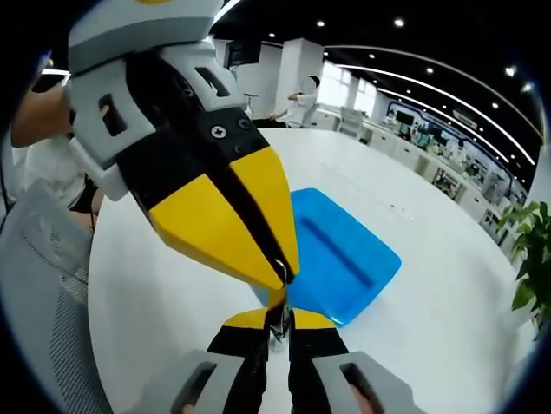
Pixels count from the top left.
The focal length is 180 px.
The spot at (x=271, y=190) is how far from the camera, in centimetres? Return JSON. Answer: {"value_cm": 6.2}
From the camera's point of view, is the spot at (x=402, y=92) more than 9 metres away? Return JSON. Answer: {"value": false}
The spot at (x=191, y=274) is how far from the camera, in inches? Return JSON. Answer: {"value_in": 7.3}
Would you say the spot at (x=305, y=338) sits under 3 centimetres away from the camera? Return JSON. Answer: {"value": false}
